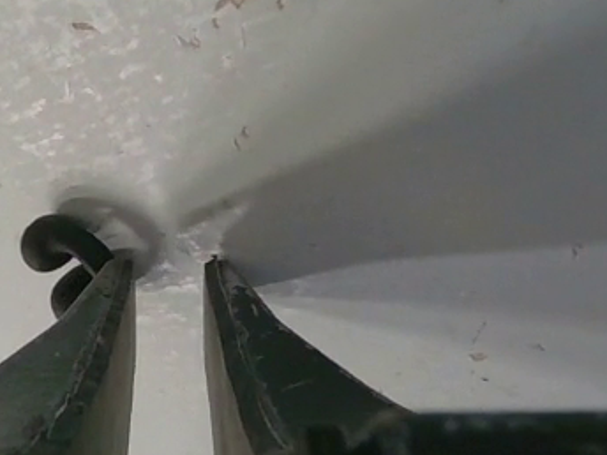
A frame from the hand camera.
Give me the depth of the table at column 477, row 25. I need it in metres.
Approximately 0.096 metres.
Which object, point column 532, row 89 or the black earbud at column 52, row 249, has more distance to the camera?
The black earbud at column 52, row 249.
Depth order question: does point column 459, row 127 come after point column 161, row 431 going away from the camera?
No.
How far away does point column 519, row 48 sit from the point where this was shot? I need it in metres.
Approximately 0.097 metres.
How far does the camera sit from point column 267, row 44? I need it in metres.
Approximately 0.109 metres.
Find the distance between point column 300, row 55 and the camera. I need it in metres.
Approximately 0.108 metres.
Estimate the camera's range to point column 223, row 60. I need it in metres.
Approximately 0.114 metres.
